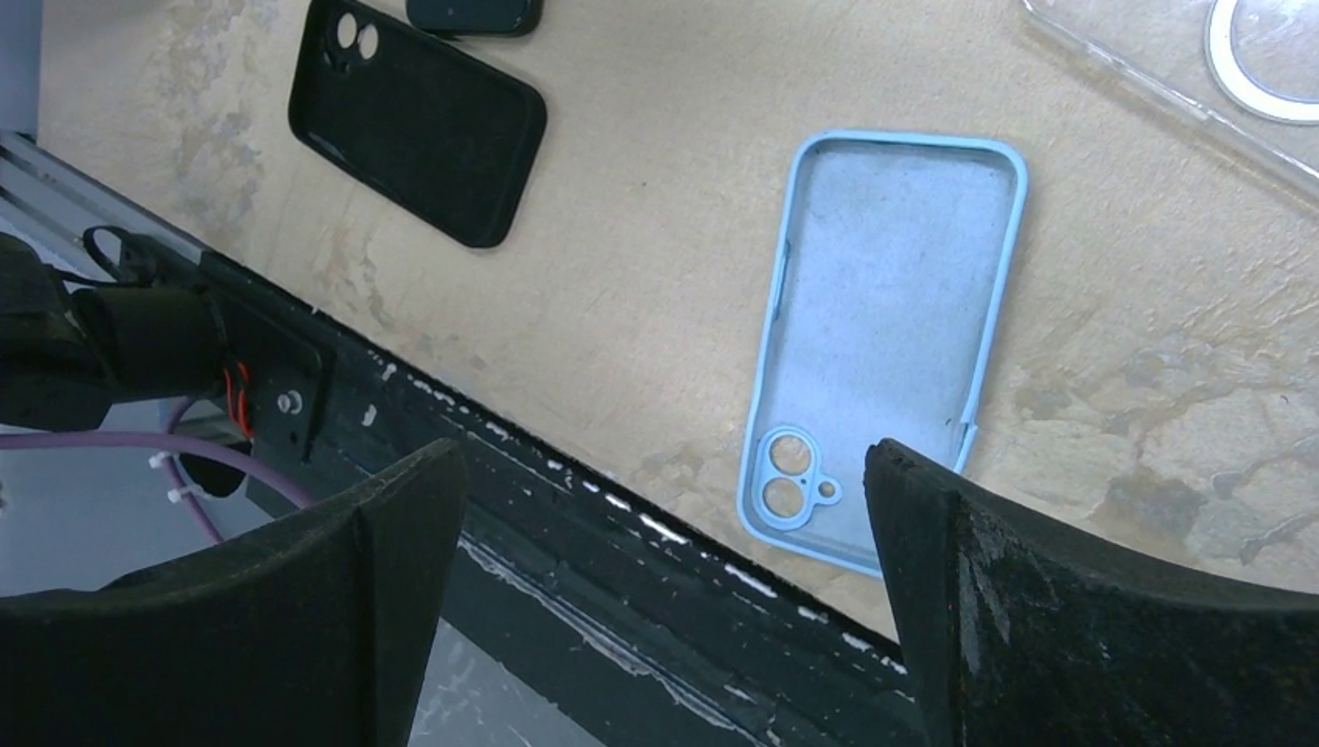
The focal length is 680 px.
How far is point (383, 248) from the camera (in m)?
0.343
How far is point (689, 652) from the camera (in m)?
0.288
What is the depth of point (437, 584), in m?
0.130
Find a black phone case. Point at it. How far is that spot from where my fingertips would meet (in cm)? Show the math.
Where the fingertips would meet: at (665, 454), depth ≈ 15.0 cm
Black phone case: at (423, 120), depth ≈ 31.4 cm
Ahead = object depth - fingertip depth = 31.4 - 15.0 = 16.4 cm
Right of the fingertips ≈ -11.5 cm
Down from the fingertips ≈ -13.9 cm
Distance = sqrt(ahead^2 + right^2 + down^2) = sqrt(16.4^2 + (-11.5)^2 + (-13.9)^2) = 24.4 cm
